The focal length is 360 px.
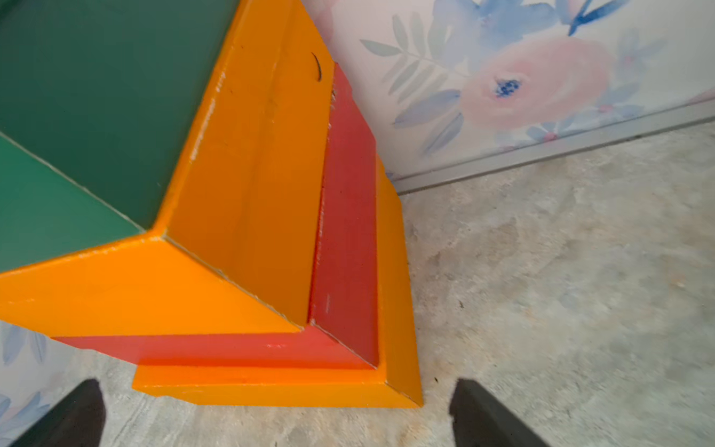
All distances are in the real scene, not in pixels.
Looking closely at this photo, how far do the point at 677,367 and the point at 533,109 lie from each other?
0.883 feet

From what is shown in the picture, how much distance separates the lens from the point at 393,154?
1.791 ft

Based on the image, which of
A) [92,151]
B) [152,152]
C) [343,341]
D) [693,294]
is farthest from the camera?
[693,294]

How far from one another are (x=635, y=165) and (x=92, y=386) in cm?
51.8

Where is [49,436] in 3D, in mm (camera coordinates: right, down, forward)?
(-63, 41, 65)

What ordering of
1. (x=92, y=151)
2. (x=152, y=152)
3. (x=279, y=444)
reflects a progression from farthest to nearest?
(x=279, y=444), (x=152, y=152), (x=92, y=151)

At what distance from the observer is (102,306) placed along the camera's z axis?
223 millimetres

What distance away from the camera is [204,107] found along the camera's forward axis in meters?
0.170

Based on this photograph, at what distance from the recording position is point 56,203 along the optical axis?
120 millimetres

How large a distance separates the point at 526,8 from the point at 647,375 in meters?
0.322

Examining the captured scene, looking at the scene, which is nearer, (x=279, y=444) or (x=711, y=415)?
(x=711, y=415)

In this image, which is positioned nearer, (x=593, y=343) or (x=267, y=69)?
(x=267, y=69)

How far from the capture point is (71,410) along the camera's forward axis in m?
0.072

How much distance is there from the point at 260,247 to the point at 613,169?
423 millimetres

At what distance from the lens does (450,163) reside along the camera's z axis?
21.89 inches

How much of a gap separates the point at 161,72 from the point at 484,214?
0.417m

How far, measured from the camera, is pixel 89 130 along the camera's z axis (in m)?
0.117

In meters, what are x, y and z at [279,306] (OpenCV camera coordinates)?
(-0.046, 0.043, 0.202)

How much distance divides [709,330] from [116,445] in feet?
2.421

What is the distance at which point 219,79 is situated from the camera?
0.180 meters

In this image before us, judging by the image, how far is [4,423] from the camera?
0.620 metres

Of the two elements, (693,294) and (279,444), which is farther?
(279,444)

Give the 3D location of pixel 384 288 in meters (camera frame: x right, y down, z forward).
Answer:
(0.022, 0.058, 0.367)
